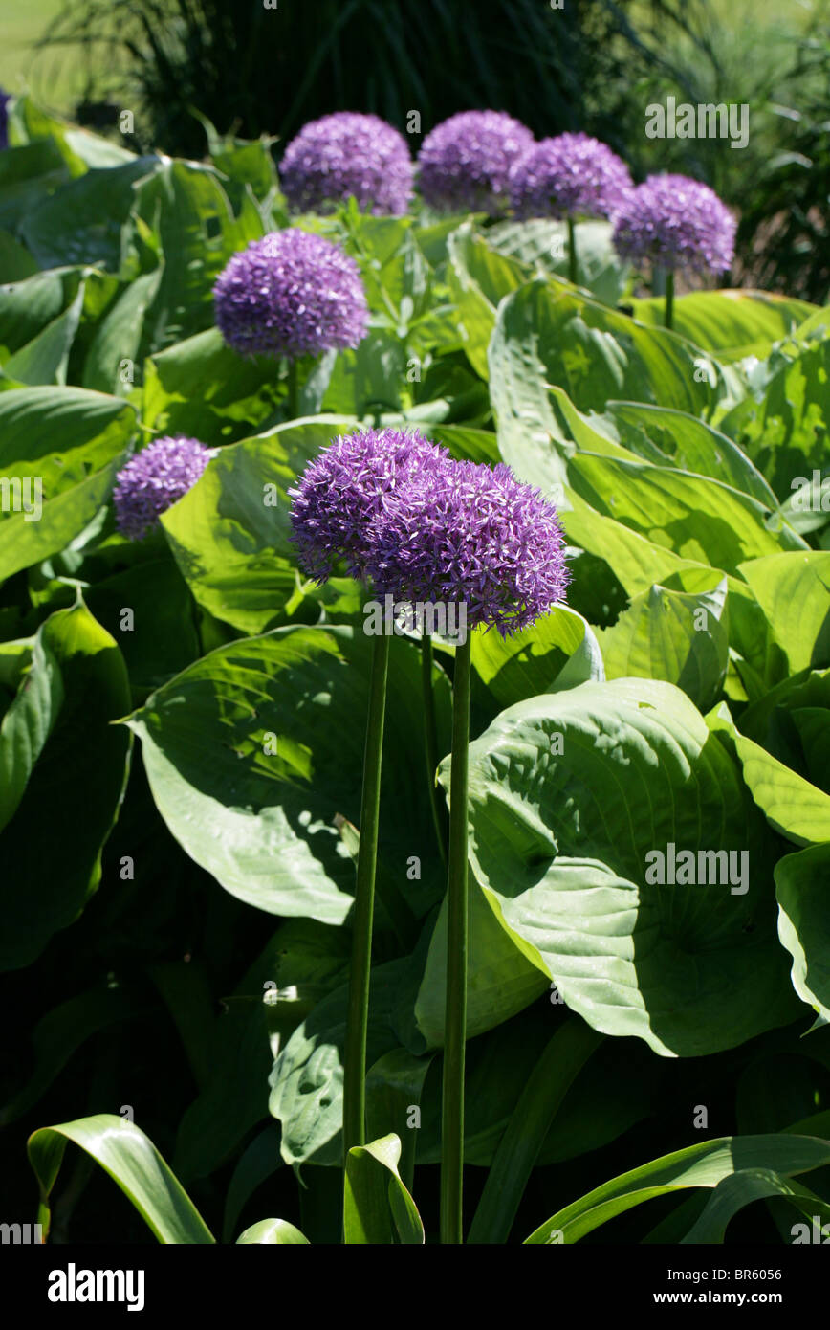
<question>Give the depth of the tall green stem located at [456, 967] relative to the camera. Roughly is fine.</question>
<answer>About 92 cm from the camera.</answer>
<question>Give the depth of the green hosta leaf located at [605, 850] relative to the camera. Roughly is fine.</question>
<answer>About 111 cm from the camera.</answer>
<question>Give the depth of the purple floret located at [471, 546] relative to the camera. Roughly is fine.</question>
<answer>About 88 cm from the camera.</answer>
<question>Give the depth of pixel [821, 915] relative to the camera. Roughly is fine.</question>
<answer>About 110 cm from the camera.</answer>
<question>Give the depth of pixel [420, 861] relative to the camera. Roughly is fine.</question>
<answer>About 127 cm from the camera.</answer>
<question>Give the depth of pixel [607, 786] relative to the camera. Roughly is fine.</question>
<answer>About 111 cm from the camera.</answer>
